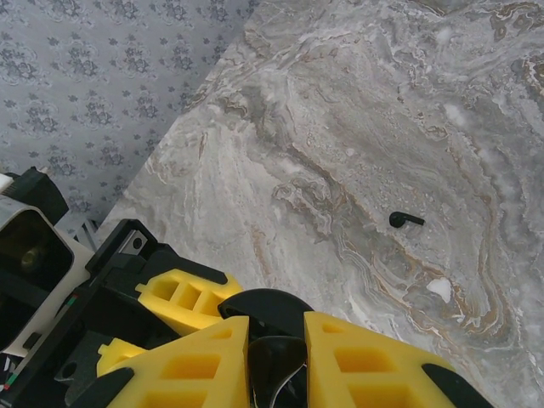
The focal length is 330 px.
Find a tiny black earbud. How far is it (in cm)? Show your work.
Location: (397, 218)
Edge pixels: (389, 220), (423, 220)
Apparent size = 423 - 389 = 34 px
Real size ≈ 3.1 cm
Distance from the camera = focal length × real size / apparent size = 330 × 3.1 / 34 = 30.1 cm
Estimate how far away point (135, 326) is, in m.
0.18
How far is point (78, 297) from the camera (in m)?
0.17
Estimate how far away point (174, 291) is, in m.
0.16
